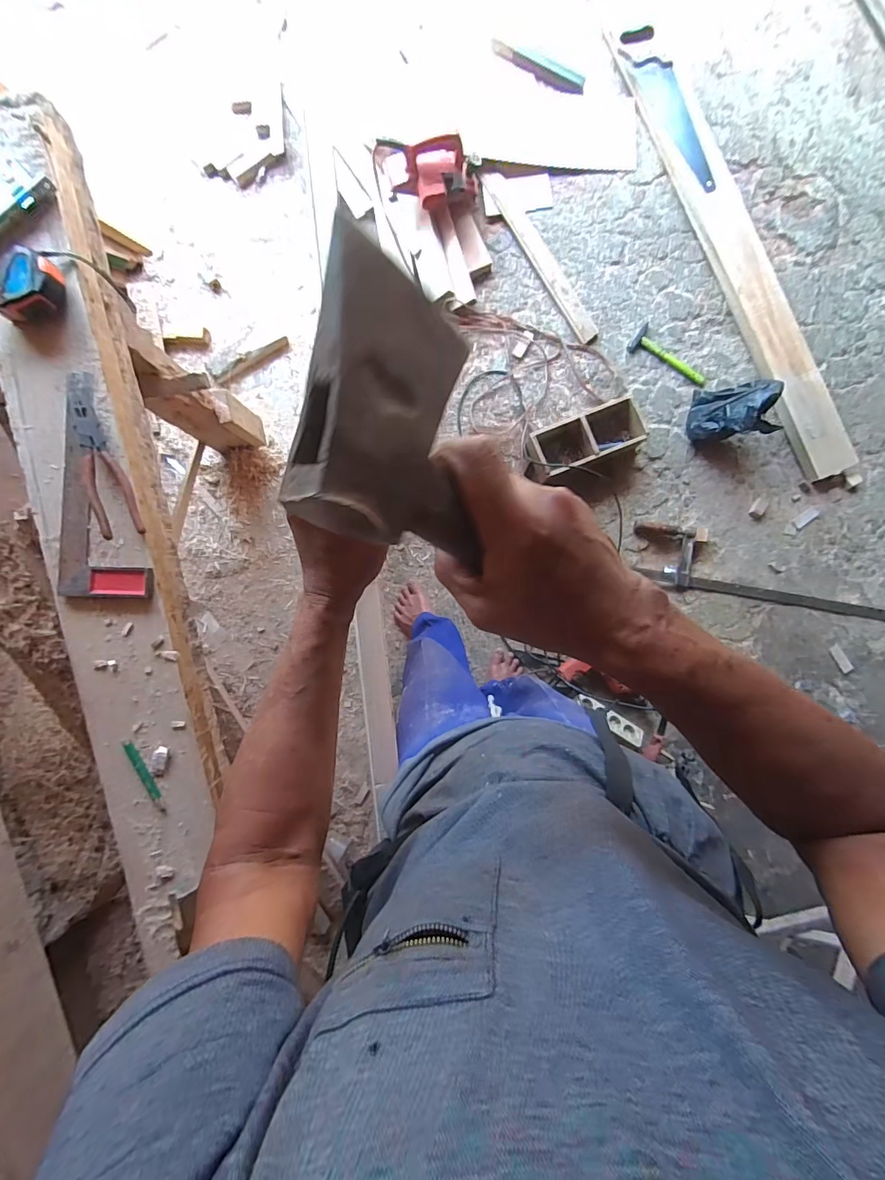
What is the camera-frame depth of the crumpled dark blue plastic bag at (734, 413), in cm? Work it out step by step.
Opposite edges: (686, 416), (778, 400)
True size across the view ~ 24.7 cm
Size in pixels = sqrt((778 - 686)**2 + (416 - 400)**2) = 93 px
Focal length ~ 460 px
Depth = focal length * true size / size in pixels = 460 * 24.7 / 93 = 122.2 cm
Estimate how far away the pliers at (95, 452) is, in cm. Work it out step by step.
Opposite edges: (71, 402), (111, 535)
True size across the view ~ 18.3 cm
Size in pixels = sqrt((111 - 71)**2 + (535 - 402)**2) = 139 px
Depth = focal length * true size / size in pixels = 460 * 18.3 / 139 = 60.6 cm
